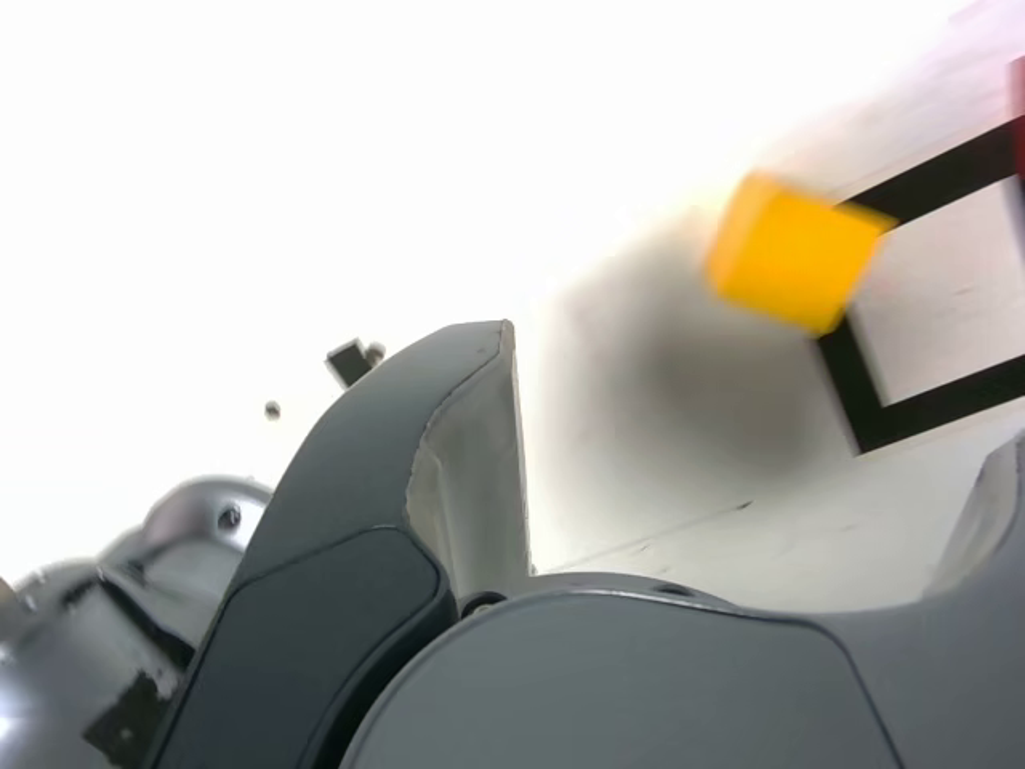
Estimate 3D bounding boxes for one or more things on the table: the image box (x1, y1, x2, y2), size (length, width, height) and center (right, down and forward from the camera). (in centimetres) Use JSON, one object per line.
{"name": "yellow cube", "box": [706, 173, 895, 335], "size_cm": [4.3, 4.0, 4.3], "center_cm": [9.4, -4.9, 21.8]}

